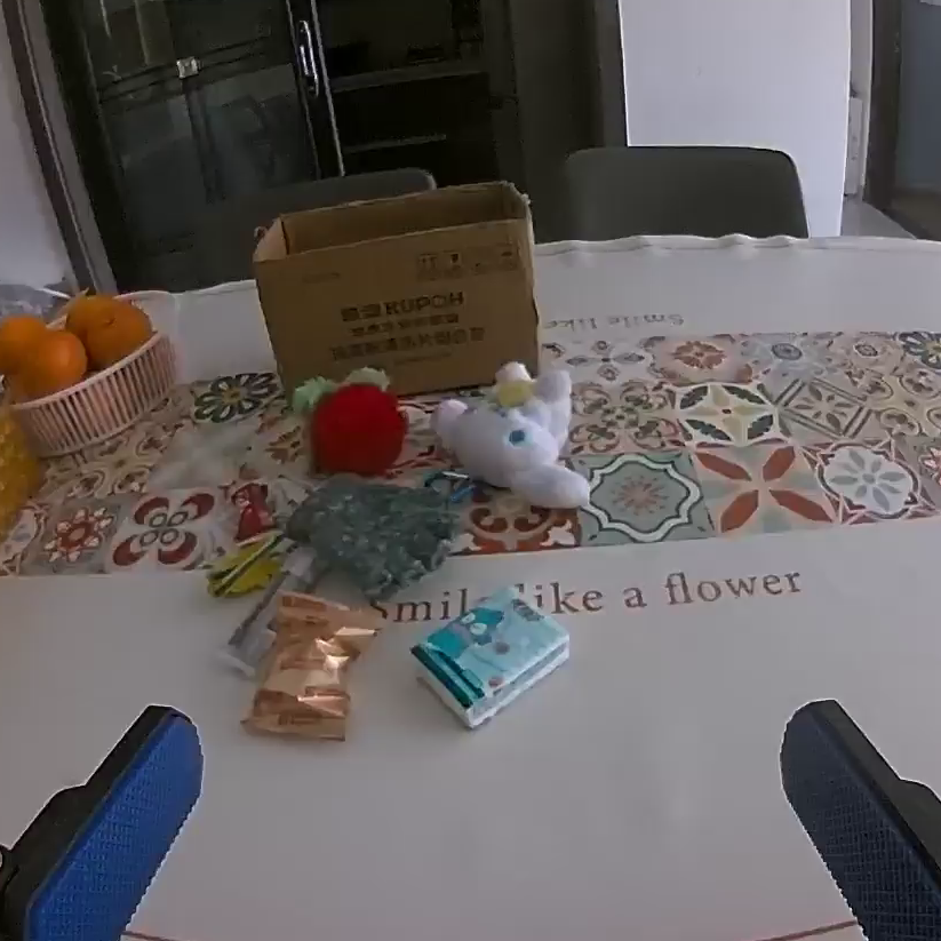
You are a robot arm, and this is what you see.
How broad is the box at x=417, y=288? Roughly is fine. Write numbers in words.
Nine inches
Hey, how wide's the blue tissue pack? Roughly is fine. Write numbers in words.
Three inches
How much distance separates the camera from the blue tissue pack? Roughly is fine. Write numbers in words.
Fifteen inches
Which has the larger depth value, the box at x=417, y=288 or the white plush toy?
The box
